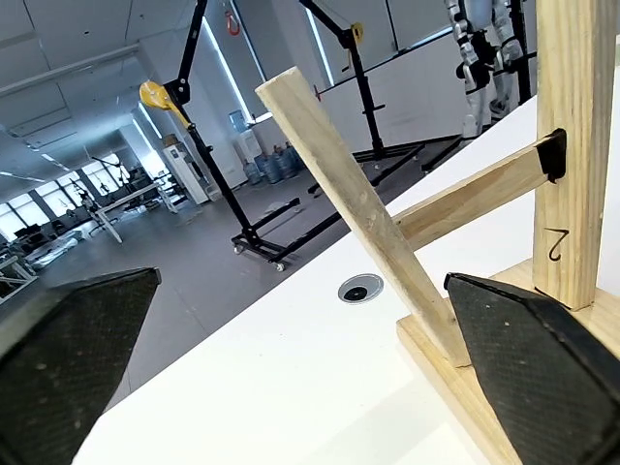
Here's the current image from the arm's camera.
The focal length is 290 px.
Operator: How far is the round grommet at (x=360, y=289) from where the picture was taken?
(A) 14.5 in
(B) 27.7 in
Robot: (A) 14.5 in
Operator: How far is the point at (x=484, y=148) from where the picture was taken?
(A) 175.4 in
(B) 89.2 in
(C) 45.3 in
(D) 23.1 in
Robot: (D) 23.1 in
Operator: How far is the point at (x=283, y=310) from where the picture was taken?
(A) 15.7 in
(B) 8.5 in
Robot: (A) 15.7 in
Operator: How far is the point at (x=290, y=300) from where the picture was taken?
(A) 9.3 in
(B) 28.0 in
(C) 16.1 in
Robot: (C) 16.1 in
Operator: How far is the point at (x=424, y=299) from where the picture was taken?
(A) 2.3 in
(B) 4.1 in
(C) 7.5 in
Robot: (C) 7.5 in
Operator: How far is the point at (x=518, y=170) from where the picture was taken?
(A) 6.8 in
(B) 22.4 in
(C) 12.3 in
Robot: (A) 6.8 in
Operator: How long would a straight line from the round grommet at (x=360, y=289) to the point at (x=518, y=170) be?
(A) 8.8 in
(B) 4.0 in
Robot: (A) 8.8 in
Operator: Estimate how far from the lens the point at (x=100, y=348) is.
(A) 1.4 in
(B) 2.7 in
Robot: (B) 2.7 in
